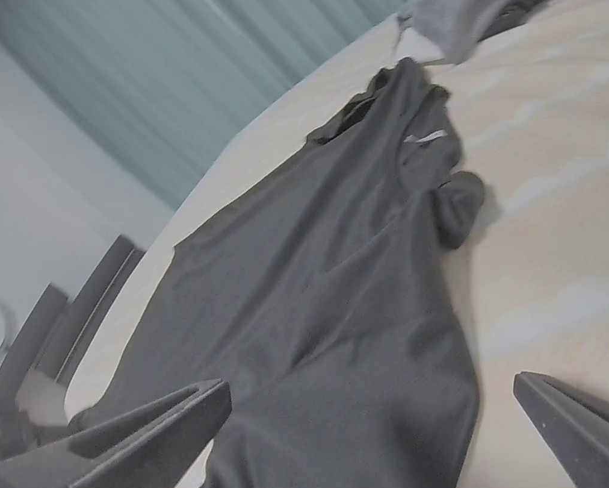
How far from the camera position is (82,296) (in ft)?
6.492

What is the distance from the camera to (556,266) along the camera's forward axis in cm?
10.6

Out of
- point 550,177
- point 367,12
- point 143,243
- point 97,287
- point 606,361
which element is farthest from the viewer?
point 143,243

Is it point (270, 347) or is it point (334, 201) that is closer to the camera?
point (270, 347)

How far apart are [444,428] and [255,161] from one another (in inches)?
28.12

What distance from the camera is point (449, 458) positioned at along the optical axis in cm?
9.4

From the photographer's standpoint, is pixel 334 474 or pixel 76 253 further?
pixel 76 253

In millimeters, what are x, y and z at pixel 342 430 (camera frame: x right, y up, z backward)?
(14, -82, -126)

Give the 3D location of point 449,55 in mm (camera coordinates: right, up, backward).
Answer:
(158, 214, -290)

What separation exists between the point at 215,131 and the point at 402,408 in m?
2.190

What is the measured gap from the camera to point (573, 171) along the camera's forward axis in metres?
0.121

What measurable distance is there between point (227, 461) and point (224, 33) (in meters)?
1.943

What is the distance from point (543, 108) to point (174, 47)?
2089 millimetres

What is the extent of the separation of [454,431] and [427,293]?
0.206 ft

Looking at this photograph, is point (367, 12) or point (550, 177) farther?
point (367, 12)

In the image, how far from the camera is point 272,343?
21.1cm

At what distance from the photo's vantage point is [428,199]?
0.531ft

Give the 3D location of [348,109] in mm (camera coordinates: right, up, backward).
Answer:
(52, 169, -371)

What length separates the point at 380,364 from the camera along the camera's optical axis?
136 millimetres

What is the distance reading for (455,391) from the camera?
10.5cm

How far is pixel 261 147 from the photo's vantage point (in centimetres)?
82.3

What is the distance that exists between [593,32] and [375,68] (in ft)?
1.399

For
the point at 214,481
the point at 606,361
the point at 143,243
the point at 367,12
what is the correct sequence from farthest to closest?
the point at 143,243
the point at 367,12
the point at 214,481
the point at 606,361
